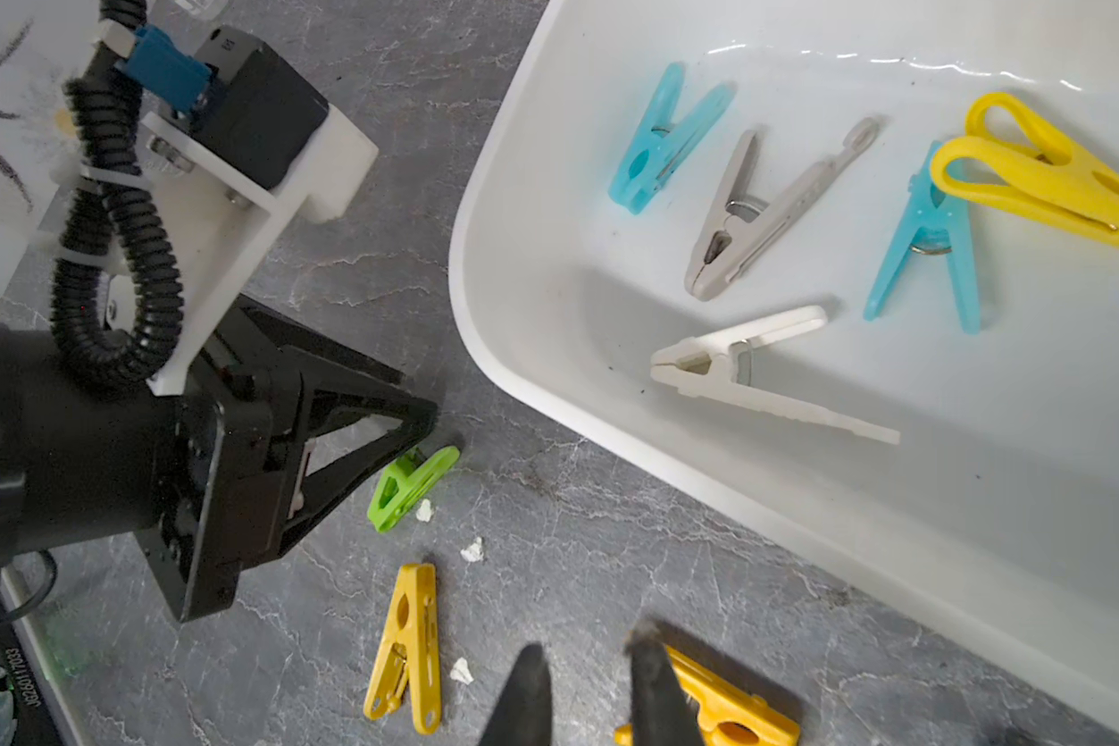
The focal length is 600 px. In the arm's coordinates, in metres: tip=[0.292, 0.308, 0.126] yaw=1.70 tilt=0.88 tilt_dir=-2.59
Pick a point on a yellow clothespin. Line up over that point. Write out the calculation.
Yellow clothespin: at (728, 725)
Where the gripper would land: (740, 619)
Offset right in the picture ≈ -0.004 m
Offset up in the picture ≈ -0.027 m
Picture right, in the arm's axes = (cos(yaw), sin(yaw)) = (cos(1.70), sin(1.70)) = (-0.129, 0.992)
Picture up, in the arm's axes = (-sin(yaw), cos(yaw)) = (-0.992, -0.129)
Move = offset right * picture right + offset up * picture up = -0.004 * (-0.129, 0.992) + (-0.027) * (-0.992, -0.129) = (0.027, 0.000) m
Goal = tip + move = (0.292, 0.308) + (0.027, 0.000) = (0.319, 0.308) m
Length of the move = sqrt(0.027^2 + 0.000^2) = 0.027 m
Lined up already (within 0.02 m)? 0.027 >= 0.02, so no
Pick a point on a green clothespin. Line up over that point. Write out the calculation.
Green clothespin: at (412, 485)
Where the gripper would land: (740, 619)
Offset right in the picture ≈ -0.128 m
Offset up in the picture ≈ 0.042 m
Picture right, in the arm's axes = (cos(yaw), sin(yaw)) = (cos(1.70), sin(1.70)) = (-0.129, 0.992)
Picture up, in the arm's axes = (-sin(yaw), cos(yaw)) = (-0.992, -0.129)
Move = offset right * picture right + offset up * picture up = -0.128 * (-0.129, 0.992) + 0.042 * (-0.992, -0.129) = (-0.025, -0.132) m
Goal = tip + move = (0.292, 0.308) + (-0.025, -0.132) = (0.267, 0.176) m
Length of the move = sqrt((-0.025)^2 + (-0.132)^2) = 0.134 m
Lined up already (within 0.02 m)? 0.134 >= 0.02, so no
